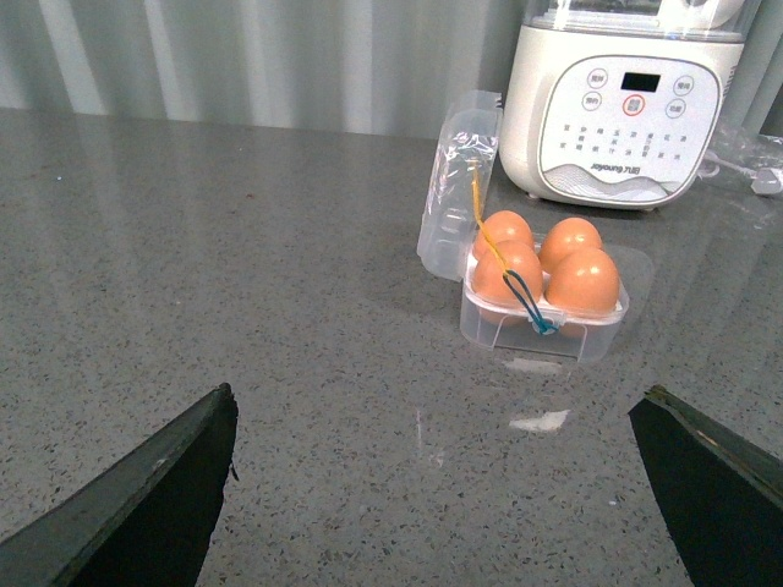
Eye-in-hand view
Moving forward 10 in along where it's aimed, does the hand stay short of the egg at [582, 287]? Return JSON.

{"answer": false}

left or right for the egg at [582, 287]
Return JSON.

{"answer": "right"}

